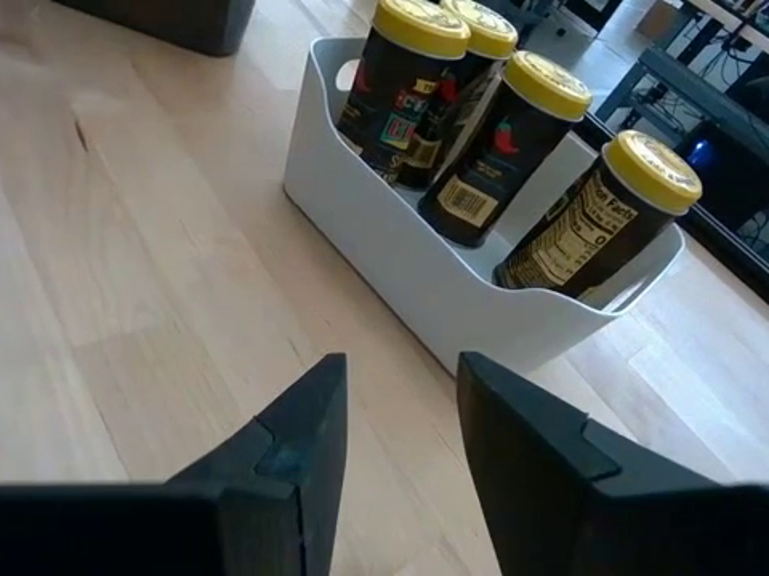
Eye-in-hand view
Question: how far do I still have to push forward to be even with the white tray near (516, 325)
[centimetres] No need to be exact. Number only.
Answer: 11

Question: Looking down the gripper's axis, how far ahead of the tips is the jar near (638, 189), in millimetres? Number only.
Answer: 144

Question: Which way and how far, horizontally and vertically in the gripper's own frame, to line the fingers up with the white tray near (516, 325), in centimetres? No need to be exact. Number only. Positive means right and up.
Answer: (+6, -4)

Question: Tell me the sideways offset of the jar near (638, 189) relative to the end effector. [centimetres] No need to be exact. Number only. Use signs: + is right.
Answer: +12

